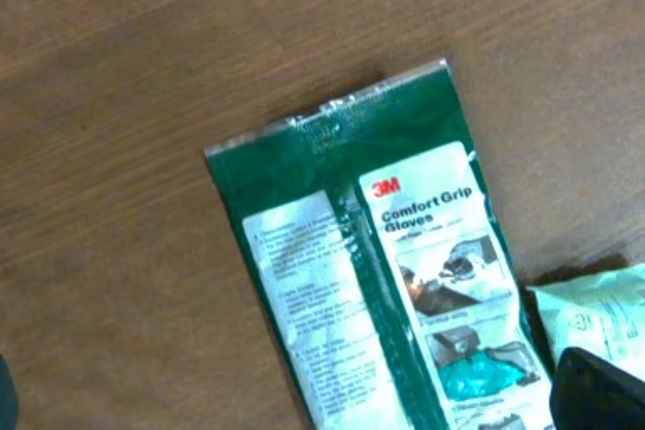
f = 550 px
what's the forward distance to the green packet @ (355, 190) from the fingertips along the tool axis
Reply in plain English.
Something like 0.201 m.
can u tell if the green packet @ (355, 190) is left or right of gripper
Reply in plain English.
Right, judging by the image.
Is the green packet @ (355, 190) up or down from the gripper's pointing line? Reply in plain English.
It's down.
